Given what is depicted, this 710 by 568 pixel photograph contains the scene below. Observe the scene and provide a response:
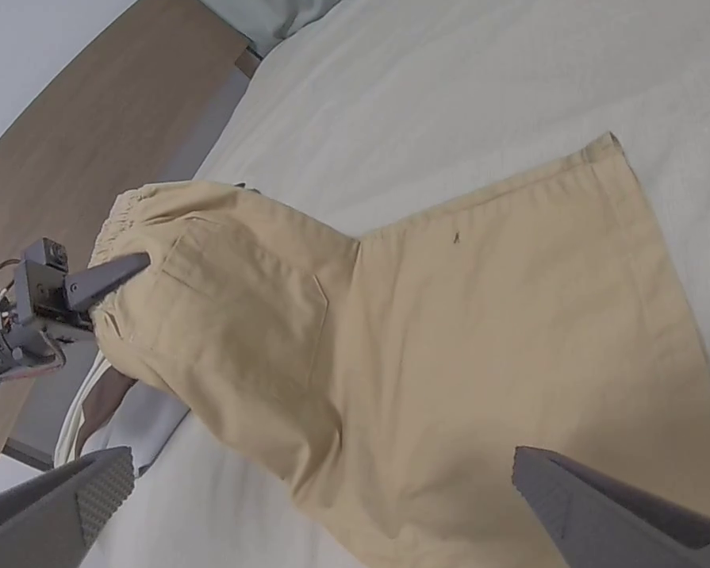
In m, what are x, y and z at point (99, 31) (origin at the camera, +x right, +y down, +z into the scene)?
(-0.787, -0.777, 0.990)

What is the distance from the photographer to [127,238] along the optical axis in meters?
0.286

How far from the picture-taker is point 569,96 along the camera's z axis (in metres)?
0.305

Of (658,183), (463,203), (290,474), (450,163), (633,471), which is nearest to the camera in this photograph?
(633,471)

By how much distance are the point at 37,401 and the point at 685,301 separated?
112.7 centimetres

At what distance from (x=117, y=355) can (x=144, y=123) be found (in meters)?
1.022

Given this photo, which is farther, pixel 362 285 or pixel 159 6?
pixel 159 6

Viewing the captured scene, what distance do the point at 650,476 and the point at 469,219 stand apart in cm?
20.4

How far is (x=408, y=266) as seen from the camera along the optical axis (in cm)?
31.4

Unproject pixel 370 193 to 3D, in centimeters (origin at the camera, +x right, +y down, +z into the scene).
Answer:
(1.8, -9.8, 44.0)

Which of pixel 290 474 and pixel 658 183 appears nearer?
pixel 658 183

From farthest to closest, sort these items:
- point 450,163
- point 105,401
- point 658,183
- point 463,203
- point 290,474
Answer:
point 105,401, point 450,163, point 463,203, point 290,474, point 658,183

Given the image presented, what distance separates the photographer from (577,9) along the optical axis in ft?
1.149

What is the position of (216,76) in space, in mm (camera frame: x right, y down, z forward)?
(-458, -688, 1219)

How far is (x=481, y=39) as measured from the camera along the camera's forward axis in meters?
0.446

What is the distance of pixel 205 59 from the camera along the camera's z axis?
119.7 centimetres

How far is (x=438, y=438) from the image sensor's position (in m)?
0.236

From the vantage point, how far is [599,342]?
0.210 meters

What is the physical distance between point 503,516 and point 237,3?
1491 millimetres

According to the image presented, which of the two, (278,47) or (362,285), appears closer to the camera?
(362,285)

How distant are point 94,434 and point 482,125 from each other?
2.130ft

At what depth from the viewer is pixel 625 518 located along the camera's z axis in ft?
0.196

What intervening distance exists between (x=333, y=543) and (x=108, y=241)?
28.2 centimetres
